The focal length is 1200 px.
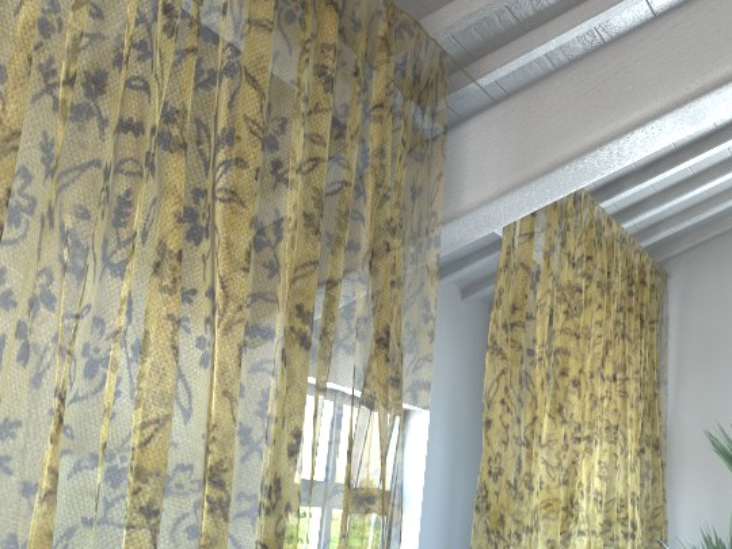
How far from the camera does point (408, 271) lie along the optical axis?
8.67 m

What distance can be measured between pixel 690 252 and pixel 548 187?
10.4 feet

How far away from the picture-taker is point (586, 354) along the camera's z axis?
52.1ft

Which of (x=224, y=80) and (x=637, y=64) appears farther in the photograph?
(x=224, y=80)

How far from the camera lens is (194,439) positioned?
7358mm

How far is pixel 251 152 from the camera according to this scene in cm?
1182

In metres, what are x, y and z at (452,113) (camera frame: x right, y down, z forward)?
(0.33, -0.62, 4.58)

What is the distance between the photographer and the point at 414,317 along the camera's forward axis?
9292mm

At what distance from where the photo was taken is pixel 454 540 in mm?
6386

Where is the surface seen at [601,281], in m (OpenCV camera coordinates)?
(3.41, 0.10, 17.42)

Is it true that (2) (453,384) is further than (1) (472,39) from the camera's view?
Yes

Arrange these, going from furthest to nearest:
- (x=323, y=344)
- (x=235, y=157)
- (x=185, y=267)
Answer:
(x=323, y=344) → (x=235, y=157) → (x=185, y=267)

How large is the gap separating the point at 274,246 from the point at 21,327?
211cm

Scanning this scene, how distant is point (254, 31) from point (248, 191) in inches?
64.2

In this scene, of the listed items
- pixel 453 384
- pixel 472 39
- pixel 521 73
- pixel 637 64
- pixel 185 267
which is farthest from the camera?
pixel 185 267

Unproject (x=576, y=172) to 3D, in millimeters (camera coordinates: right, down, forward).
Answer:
(699, -338, 3976)

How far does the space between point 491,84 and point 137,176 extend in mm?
3544

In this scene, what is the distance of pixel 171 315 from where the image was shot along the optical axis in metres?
11.8

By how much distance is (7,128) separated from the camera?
37.7 feet

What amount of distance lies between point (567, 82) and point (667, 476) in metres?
3.47

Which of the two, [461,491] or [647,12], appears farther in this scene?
[461,491]

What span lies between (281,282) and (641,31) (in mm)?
3495

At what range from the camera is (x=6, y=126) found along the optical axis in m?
11.5
